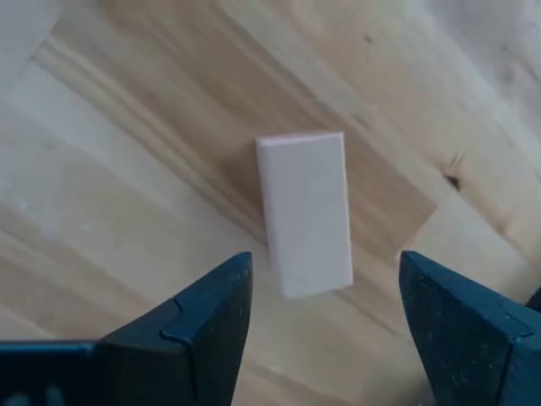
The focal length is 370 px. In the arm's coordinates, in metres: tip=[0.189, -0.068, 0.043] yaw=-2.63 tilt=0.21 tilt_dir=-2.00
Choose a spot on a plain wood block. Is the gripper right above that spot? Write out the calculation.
Plain wood block: at (302, 202)
Spot straight below the gripper: (307, 230)
Offset right in the picture ~ -0.002 m
Offset up in the picture ~ 0.010 m
Picture right, in the arm's axes = (cos(yaw), sin(yaw)) = (cos(-2.63), sin(-2.63)) = (-0.872, -0.490)
Picture up, in the arm's axes = (-sin(yaw), cos(yaw)) = (0.490, -0.872)
Move = offset right * picture right + offset up * picture up = -0.002 * (-0.872, -0.490) + 0.010 * (0.490, -0.872) = (0.007, -0.008) m
Goal = tip + move = (0.189, -0.068) + (0.007, -0.008) = (0.196, -0.076) m
Length of the move = sqrt(0.007**2 + (-0.008)**2) = 0.011 m
Lined up (within 0.02 m)? 0.011 < 0.02, so yes
